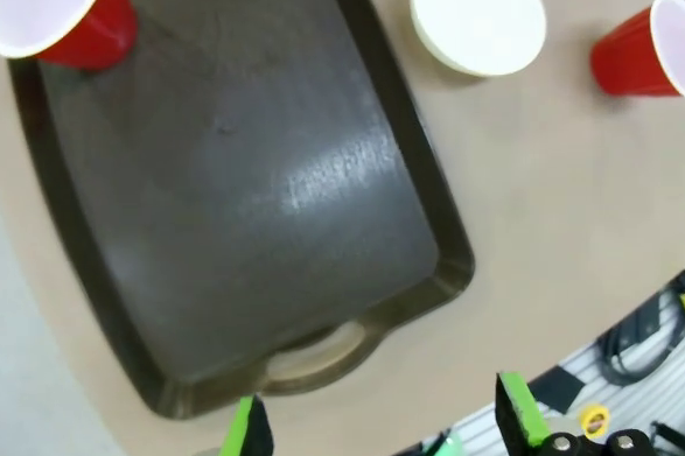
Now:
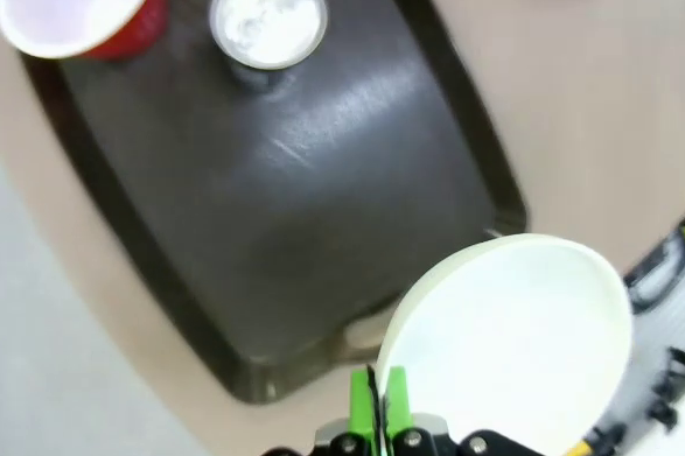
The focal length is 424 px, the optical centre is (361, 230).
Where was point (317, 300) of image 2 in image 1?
[243, 325]
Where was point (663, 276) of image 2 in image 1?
[653, 347]
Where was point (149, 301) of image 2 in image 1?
[89, 302]
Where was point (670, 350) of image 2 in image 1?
[654, 424]
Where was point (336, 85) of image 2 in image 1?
[279, 115]
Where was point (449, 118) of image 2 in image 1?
[394, 155]
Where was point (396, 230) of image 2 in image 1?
[328, 264]
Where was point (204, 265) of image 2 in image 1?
[139, 274]
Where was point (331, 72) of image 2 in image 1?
[276, 102]
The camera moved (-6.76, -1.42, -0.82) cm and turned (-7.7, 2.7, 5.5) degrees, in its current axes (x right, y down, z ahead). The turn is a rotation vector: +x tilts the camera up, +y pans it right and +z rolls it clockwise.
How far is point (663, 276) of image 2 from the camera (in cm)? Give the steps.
Match in image 1: (653, 347)
Lens distortion: too large to triangulate
Depth ~ 64.4 cm
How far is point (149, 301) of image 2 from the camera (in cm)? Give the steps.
Match in image 1: (89, 302)
Lens distortion: too large to triangulate
Depth ~ 29.8 cm
